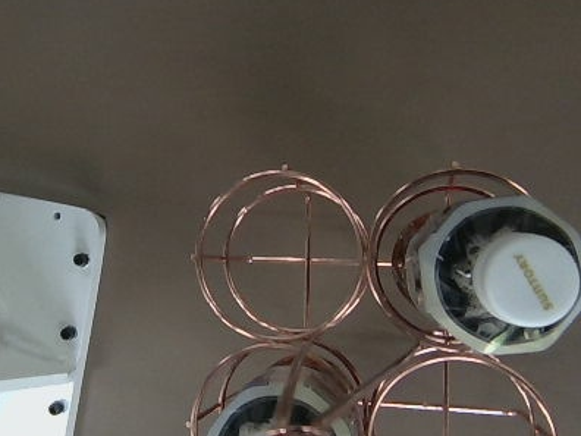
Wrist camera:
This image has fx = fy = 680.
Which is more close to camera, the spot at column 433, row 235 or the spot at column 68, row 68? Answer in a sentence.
Between the spot at column 433, row 235 and the spot at column 68, row 68, the lens is nearest to the spot at column 433, row 235.

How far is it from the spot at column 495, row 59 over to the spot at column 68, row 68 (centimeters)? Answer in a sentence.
A string stretched from the spot at column 495, row 59 to the spot at column 68, row 68 would measure 32.3 cm.

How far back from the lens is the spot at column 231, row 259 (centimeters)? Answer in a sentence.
The spot at column 231, row 259 has a depth from the camera of 50.5 cm.

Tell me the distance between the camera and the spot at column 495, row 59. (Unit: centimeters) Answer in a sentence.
From the look of it, the spot at column 495, row 59 is 47.2 cm from the camera.

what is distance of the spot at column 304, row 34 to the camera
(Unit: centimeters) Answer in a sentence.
Measured from the camera, the spot at column 304, row 34 is 49.9 cm away.

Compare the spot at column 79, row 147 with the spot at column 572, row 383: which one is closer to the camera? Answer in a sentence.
Looking at the spot at column 79, row 147 and the spot at column 572, row 383, what sits nearer the lens is the spot at column 572, row 383.

